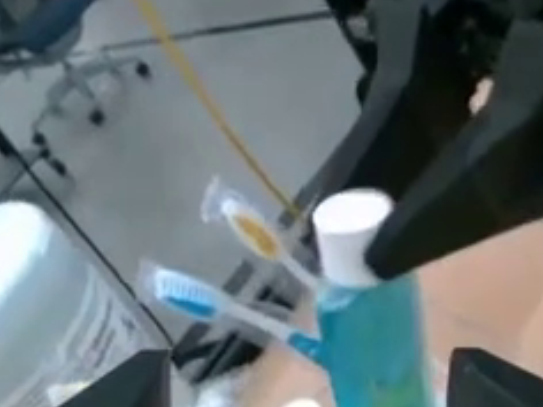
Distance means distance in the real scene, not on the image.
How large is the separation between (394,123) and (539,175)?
4.6 centimetres

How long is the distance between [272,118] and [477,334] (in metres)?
2.345

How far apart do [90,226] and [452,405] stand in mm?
2727

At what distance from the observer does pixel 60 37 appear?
3402 millimetres

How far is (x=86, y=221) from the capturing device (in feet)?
9.140

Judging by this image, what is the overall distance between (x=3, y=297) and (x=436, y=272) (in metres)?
0.299

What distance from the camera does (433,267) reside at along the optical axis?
48.4 cm

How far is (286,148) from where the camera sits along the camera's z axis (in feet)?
8.272

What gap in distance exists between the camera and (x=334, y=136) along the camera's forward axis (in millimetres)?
2436

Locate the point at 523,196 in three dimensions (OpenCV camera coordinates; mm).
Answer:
(70, -2, 212)

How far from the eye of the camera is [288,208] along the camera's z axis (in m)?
2.227

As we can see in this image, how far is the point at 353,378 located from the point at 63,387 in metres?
0.109

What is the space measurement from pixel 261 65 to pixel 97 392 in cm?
313.3

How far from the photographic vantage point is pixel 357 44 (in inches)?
11.88

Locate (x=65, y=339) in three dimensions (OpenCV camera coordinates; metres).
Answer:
(-0.077, 0.051, 0.271)

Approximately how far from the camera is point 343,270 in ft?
0.688

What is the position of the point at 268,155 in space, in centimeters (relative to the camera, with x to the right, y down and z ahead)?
(-1.5, -16.0, 254.4)

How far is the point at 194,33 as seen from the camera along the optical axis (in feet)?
12.710
